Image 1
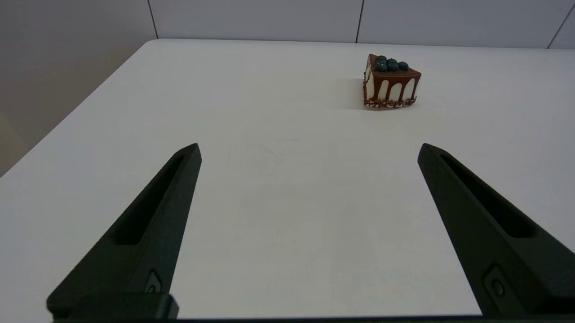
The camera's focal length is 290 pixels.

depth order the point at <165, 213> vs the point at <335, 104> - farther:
point at <335, 104>
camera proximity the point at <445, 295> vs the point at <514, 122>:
point at <445, 295>
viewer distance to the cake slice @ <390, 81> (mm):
364
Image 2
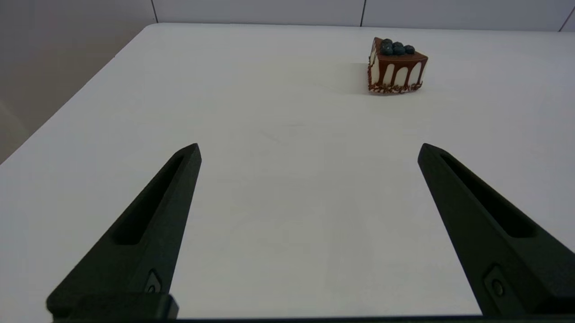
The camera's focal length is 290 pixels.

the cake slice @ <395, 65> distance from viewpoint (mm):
354
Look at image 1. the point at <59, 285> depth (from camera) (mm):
63
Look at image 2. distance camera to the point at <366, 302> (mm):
186
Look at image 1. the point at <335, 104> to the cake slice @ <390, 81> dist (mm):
75
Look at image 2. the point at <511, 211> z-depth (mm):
82
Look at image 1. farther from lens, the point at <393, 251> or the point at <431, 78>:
point at <431, 78>
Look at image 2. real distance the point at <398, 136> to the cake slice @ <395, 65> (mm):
99
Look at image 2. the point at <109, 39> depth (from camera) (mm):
572
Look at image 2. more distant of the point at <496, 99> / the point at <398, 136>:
point at <496, 99>
